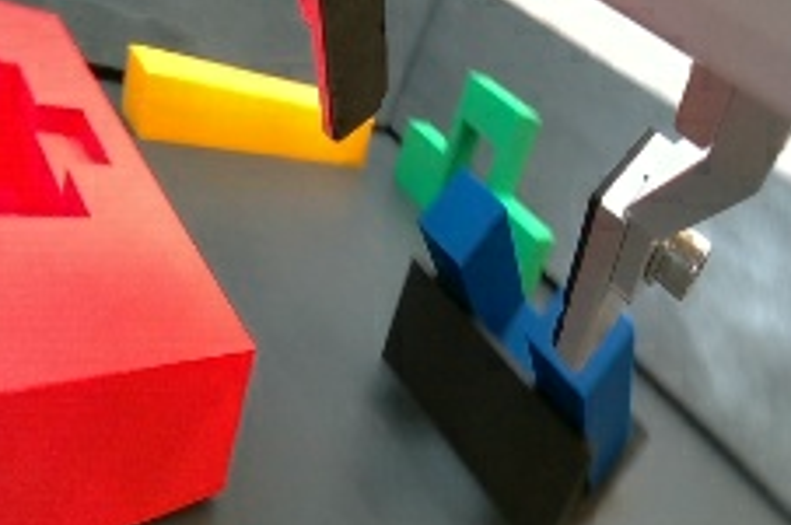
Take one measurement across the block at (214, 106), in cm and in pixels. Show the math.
Physical span ≈ 20.0 cm
Endpoints: (123, 88), (370, 137)
Span in pixels = √((370 - 123)² + (137 - 88)²) = 252 px
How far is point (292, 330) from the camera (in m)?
0.289
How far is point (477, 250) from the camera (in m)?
0.245
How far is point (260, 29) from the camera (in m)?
0.501
